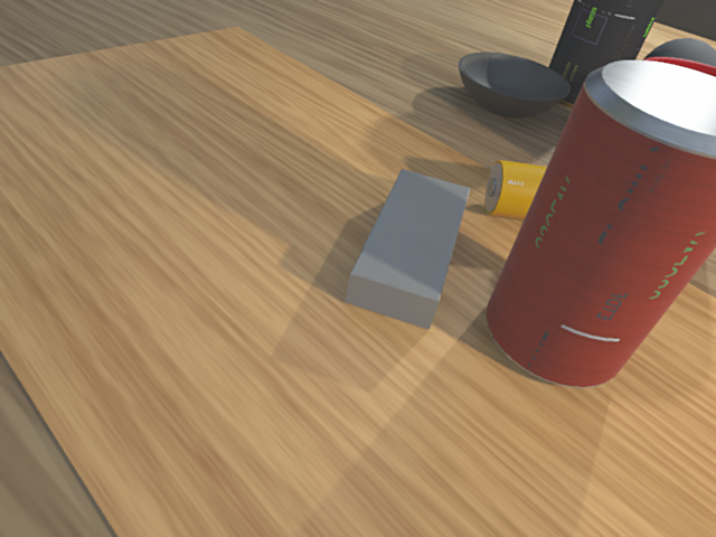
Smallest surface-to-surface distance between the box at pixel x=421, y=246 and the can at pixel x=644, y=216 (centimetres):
2
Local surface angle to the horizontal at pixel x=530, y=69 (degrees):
62
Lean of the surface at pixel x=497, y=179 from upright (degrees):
7
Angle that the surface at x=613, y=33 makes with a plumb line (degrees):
0
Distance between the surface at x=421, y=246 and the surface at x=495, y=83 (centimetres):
27
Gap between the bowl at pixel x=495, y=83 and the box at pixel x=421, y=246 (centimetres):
13
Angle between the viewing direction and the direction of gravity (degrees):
48
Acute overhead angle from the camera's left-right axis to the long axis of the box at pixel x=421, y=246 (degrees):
73
